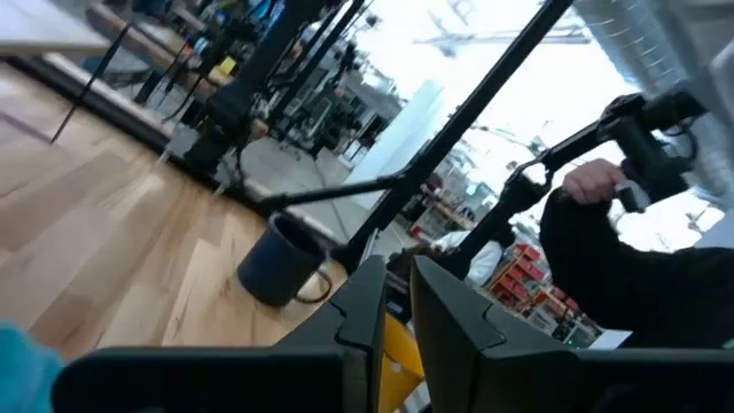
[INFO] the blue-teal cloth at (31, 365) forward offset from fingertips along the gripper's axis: 7.6 cm.
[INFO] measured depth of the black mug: 47.7 cm.
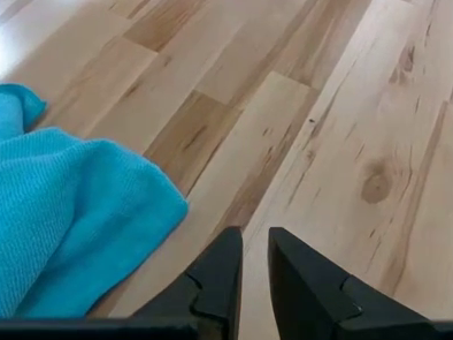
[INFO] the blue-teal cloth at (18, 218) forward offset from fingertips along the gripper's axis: 6.8 cm.
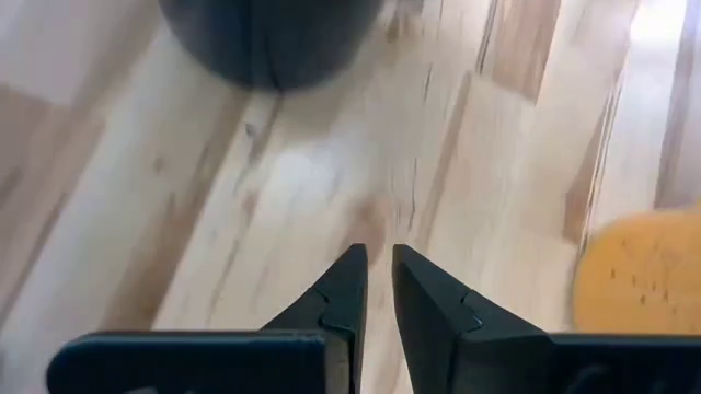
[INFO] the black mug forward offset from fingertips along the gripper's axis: 6.6 cm.
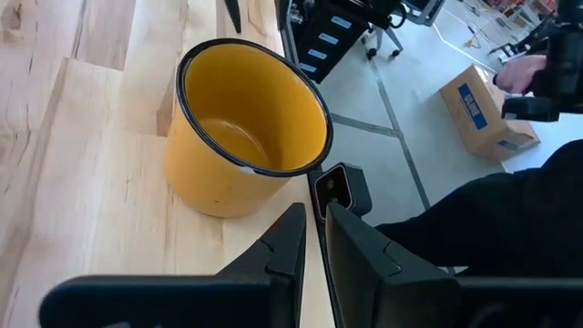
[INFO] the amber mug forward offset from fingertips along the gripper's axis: 17.6 cm.
